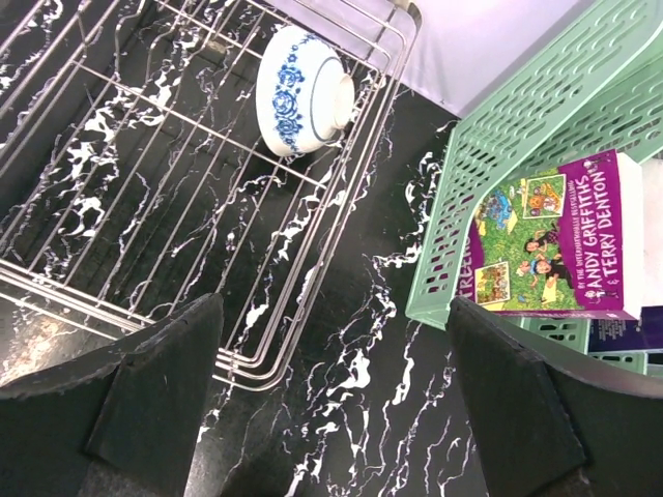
In the photo, do the fingertips sit to the right or to the left of the purple book near (549, 243)?
left
is the gripper left of the organiser near (518, 155)?
yes
Which way, up or down in the image, would the purple book near (549, 243) have to slide to end up at the organiser near (518, 155)?
up
